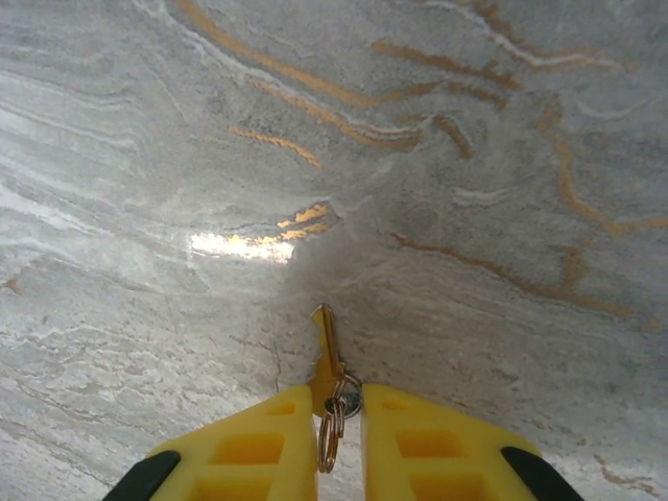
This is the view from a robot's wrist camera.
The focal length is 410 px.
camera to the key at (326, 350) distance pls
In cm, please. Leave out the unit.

8.9

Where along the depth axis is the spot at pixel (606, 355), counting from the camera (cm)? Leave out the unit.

7.5

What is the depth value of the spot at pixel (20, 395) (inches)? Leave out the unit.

4.9

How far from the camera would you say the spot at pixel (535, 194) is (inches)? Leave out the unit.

2.6

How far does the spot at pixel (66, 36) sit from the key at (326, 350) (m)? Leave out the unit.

0.078

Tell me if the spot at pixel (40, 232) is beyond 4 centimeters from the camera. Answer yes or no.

yes

